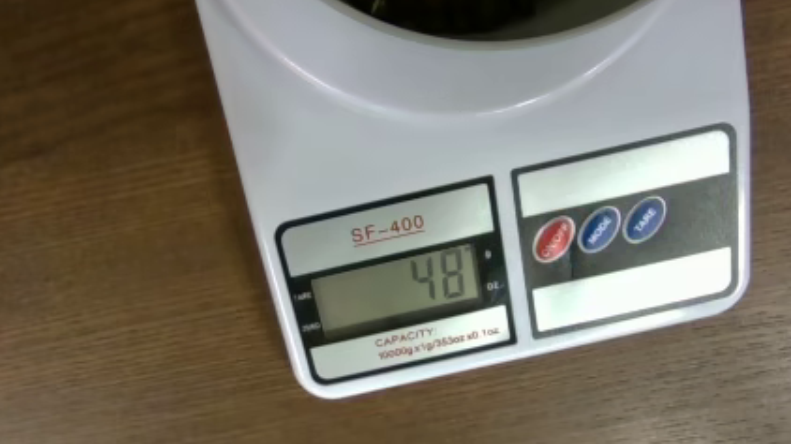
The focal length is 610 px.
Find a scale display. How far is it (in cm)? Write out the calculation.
Location: (420, 283)
Edge pixels: (319, 310), (476, 273)
Span in the image = √((476 - 319)² + (310 - 273)²) = 161 px
Real span ≈ 5.1 cm
Distance = focal length · real span / span in the image = 610 · 5.1 / 161 = 19.3 cm
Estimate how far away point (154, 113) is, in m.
0.201
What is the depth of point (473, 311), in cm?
19.7
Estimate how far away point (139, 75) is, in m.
0.198
